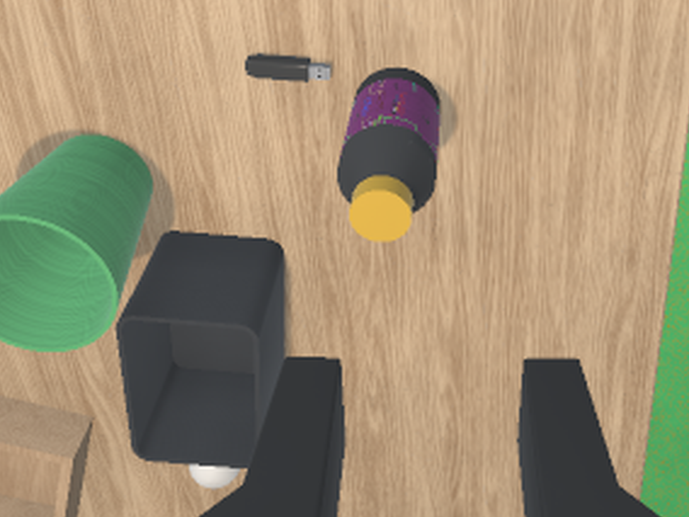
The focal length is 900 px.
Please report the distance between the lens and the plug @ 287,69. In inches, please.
19.7 in
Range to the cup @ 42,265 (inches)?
21.8 in
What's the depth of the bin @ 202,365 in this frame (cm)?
66.0 cm
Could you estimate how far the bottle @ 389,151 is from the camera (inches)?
17.3 in
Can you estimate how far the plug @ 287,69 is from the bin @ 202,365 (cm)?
24.8 cm
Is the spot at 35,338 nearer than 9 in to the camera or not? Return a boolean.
false
